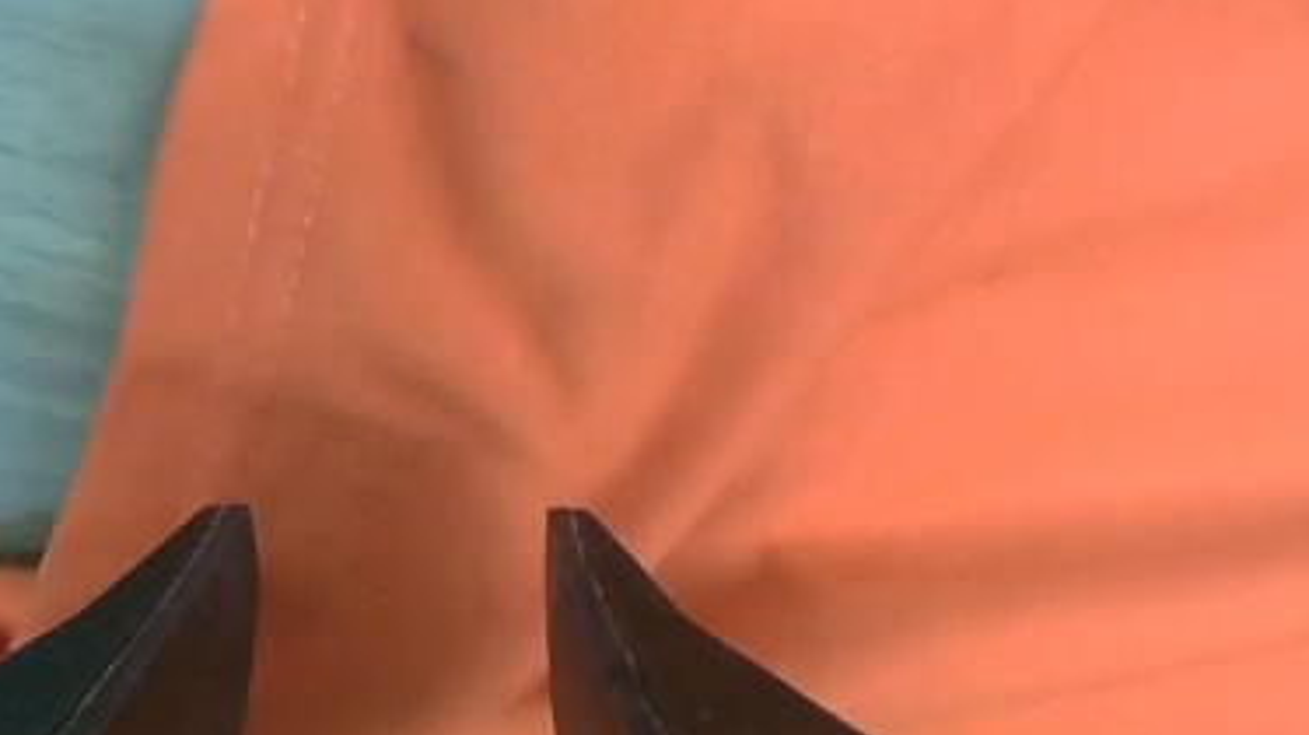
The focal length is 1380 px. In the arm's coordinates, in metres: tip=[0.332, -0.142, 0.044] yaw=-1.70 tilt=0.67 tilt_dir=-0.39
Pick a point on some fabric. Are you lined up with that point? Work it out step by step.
Fabric: pixel (876, 78)
Going straight down, the gripper lands at: (369, 489)
Offset right in the picture ~ 0.064 m
Offset up in the picture ~ 0.049 m
Picture right, in the arm's axes = (cos(yaw), sin(yaw)) = (cos(-1.70), sin(-1.70)) = (-0.129, -0.992)
Picture up, in the arm's axes = (-sin(yaw), cos(yaw)) = (0.992, -0.129)
Move = offset right * picture right + offset up * picture up = 0.064 * (-0.129, -0.992) + 0.049 * (0.992, -0.129) = (0.040, -0.070) m
Goal = tip + move = (0.332, -0.142) + (0.040, -0.070) = (0.372, -0.212) m
Distance to move = sqrt(0.040**2 + (-0.070)**2) = 0.081 m
Lined up (within 0.02 m)? 0.081 >= 0.02, so no
